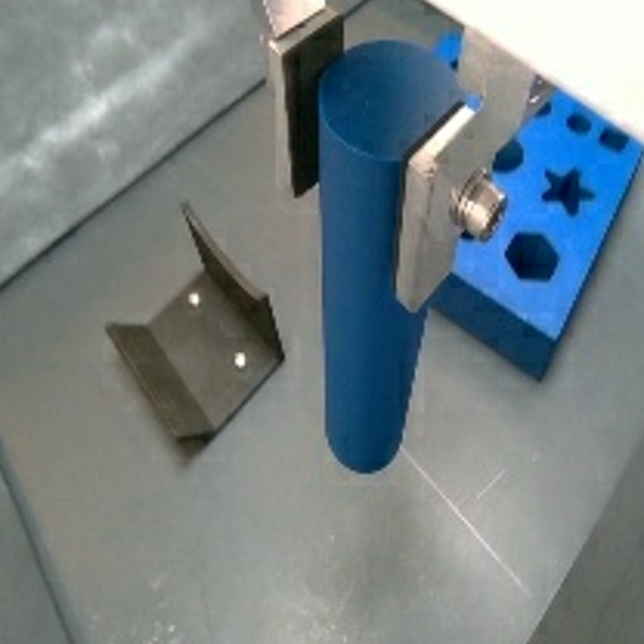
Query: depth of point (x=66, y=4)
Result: 541 mm
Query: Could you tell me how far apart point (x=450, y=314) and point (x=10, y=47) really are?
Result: 505 mm
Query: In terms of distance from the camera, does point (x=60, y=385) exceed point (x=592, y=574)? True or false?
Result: true
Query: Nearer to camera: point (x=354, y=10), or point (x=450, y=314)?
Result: point (x=450, y=314)
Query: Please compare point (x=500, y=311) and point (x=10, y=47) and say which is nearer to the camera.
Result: point (x=500, y=311)
